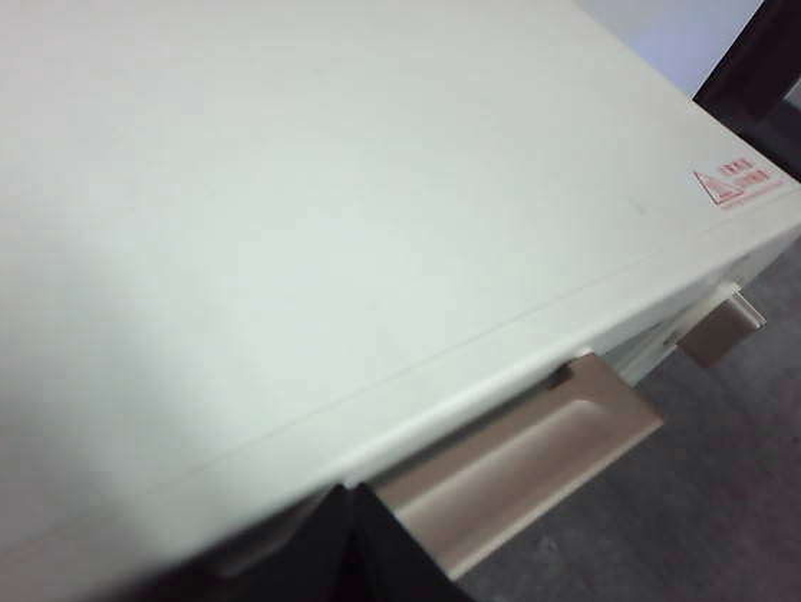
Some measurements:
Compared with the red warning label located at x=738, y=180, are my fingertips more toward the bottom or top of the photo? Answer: Bottom.
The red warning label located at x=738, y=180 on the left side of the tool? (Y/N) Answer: N.
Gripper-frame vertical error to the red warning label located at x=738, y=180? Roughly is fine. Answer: Up 2 in.
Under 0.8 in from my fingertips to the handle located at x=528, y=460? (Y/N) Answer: N.
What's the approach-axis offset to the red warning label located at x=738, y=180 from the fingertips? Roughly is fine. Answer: 5 in.
